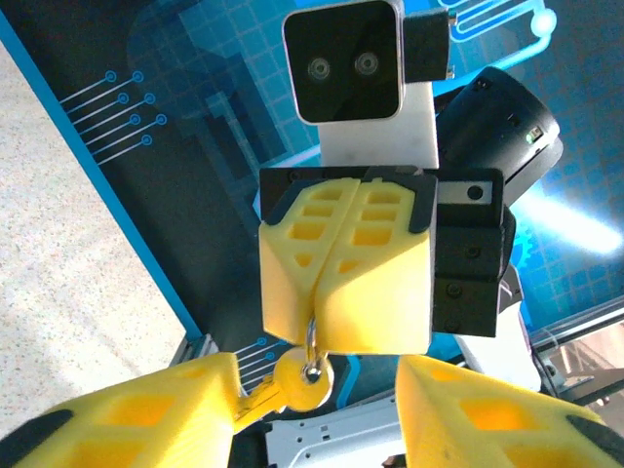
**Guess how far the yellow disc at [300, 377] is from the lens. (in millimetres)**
92 mm

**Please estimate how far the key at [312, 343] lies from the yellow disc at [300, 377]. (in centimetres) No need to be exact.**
1 cm

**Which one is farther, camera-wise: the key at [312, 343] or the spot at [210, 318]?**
the spot at [210, 318]

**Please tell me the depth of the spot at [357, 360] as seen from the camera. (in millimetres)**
773 mm

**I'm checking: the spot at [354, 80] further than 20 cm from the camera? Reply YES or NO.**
NO

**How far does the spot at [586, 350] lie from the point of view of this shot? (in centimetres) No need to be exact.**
75 cm

